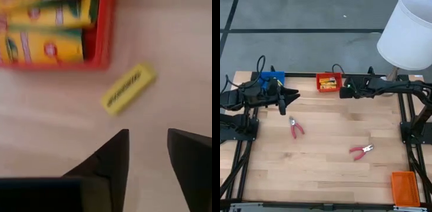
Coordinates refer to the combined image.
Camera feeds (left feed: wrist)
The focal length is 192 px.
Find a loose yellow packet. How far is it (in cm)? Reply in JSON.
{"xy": [128, 88], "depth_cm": 18.3}
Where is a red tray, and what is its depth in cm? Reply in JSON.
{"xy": [102, 56], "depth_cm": 17.7}
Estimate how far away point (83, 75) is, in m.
0.201
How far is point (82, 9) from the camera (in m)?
0.185
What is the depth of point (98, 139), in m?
0.192
